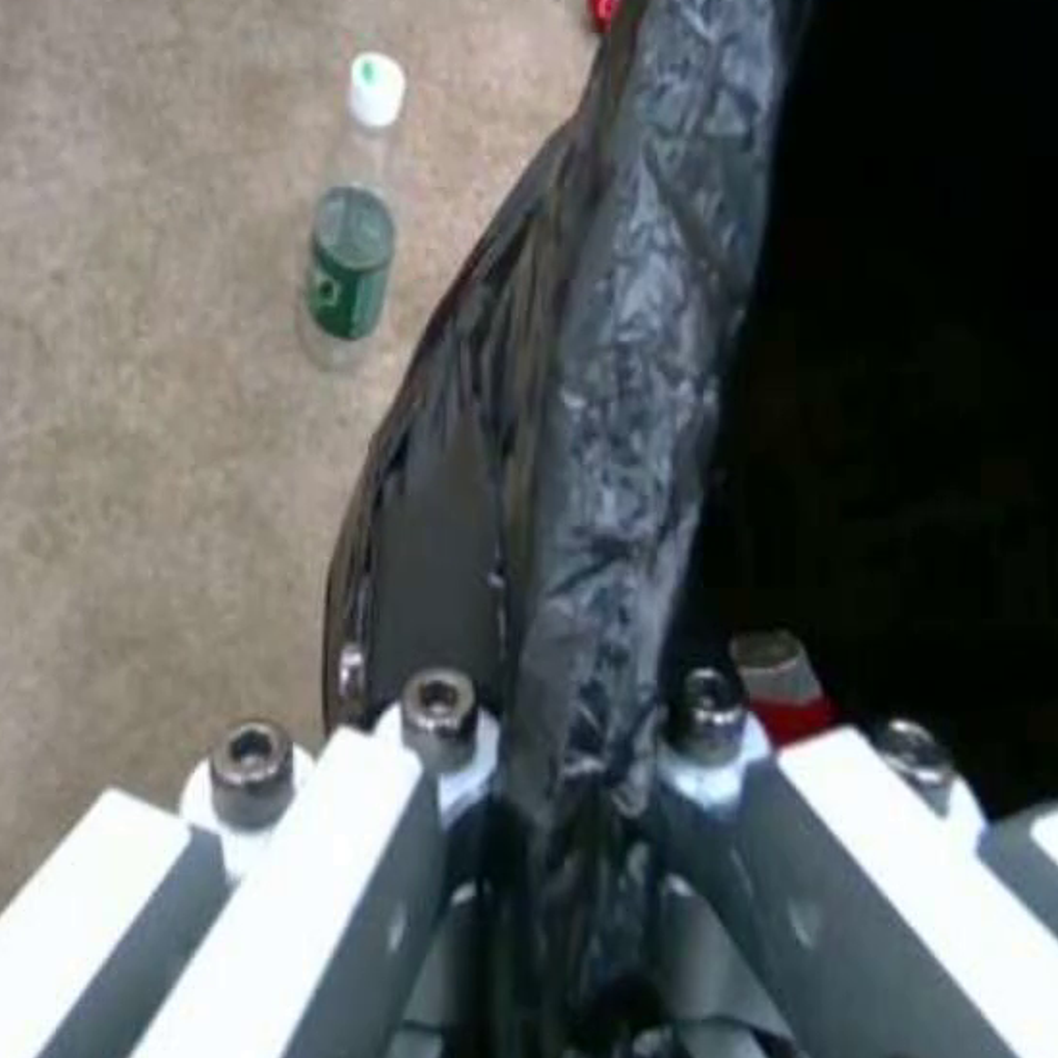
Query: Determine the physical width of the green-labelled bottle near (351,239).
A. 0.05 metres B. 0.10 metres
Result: A. 0.05 metres
